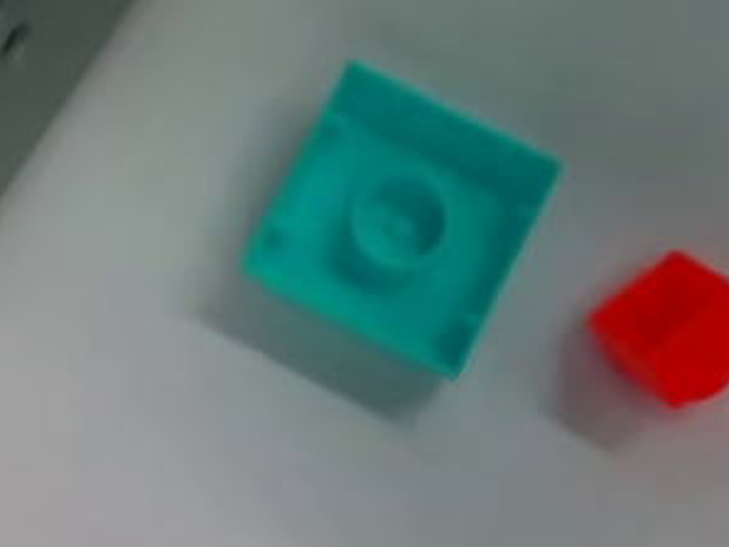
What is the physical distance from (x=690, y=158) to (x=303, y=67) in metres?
0.055

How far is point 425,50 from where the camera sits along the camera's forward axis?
0.208 meters

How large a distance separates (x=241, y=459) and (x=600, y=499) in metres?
0.047

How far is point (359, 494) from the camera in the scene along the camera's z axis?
199mm

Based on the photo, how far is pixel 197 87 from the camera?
8.18 inches

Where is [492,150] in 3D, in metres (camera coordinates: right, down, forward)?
(0.017, -0.016, 0.196)

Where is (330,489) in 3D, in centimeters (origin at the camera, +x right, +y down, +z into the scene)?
(-0.4, 2.8, 19.9)

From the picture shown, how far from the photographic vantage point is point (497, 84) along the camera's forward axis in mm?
207

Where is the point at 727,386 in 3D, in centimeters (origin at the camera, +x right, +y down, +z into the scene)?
(4.8, 1.5, 20.0)

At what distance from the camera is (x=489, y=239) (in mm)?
197

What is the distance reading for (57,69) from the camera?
0.185 m

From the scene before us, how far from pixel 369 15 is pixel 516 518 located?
7.2 centimetres

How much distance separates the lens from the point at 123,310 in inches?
8.00

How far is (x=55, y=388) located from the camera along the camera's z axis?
0.661ft

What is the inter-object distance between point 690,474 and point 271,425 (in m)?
0.056

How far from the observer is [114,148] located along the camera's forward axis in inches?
8.14

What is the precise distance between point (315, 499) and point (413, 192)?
0.139 feet

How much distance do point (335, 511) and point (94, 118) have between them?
6.3 cm
